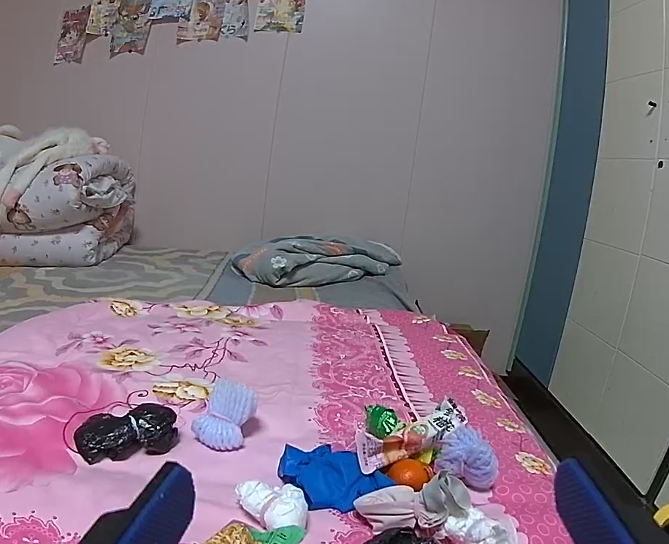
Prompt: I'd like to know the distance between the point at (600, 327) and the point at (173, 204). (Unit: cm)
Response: 178.0 cm.

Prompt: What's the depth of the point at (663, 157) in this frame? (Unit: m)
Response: 1.062 m.

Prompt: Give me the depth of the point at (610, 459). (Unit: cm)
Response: 113.2 cm.

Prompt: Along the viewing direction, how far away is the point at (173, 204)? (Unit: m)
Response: 1.895 m.

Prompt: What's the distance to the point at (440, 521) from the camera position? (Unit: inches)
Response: 12.5 in.

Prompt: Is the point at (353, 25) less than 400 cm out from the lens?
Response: Yes.

